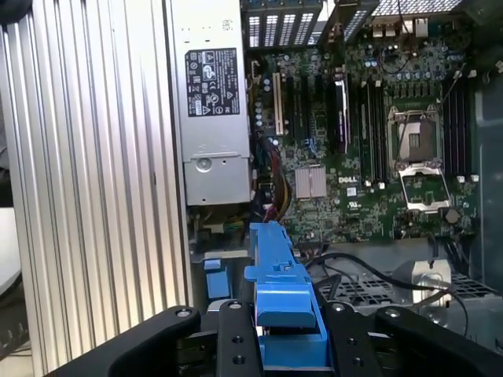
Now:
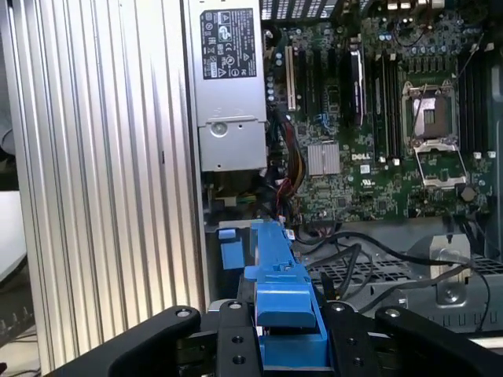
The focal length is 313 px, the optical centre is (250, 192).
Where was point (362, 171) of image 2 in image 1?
[349, 194]
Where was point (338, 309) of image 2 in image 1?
on the gripper
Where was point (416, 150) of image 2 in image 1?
[401, 174]
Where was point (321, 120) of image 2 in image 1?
[308, 145]
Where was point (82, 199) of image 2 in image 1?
[76, 220]
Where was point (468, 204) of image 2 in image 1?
[452, 226]
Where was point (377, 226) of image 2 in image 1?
[364, 247]
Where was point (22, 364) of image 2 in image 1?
[18, 375]
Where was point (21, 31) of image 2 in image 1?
[16, 55]
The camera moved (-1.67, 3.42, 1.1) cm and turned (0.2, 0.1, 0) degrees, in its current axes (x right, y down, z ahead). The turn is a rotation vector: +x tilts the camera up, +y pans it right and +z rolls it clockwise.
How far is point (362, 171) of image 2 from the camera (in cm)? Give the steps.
In image 1: (349, 194)
Lens distortion: small
Corrected for the turn = (349, 194) rotated by (-0.2, -0.1, 0) degrees = (348, 195)
Disparity in y = 195 - 171 = 24 px
Pixels from centre = 195 - 192 = 3 px
Depth = (focal length * move down - pixels from centre * move ahead) / disparity = (313 * 3.42 - 3 * 1.1) / 24 = (1070.46 - 3.3) / 24 = 1067.16 / 24 = 44.5 cm
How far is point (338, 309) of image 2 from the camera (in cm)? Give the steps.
In image 1: it moves with the camera, so can't triangulate
Estimated depth ~ 10.8 cm
